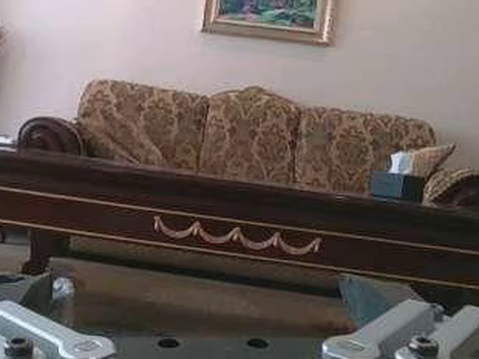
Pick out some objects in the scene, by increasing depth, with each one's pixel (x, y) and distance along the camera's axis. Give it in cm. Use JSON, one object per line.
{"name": "tissue box", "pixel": [397, 186], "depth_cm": 188.1}
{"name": "patterned cushion", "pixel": [425, 161], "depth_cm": 281.3}
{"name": "patterned cushion", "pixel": [118, 119], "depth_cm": 302.2}
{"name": "patterned cushion", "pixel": [337, 150], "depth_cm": 329.1}
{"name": "patterned cushion", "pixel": [249, 133], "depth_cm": 337.7}

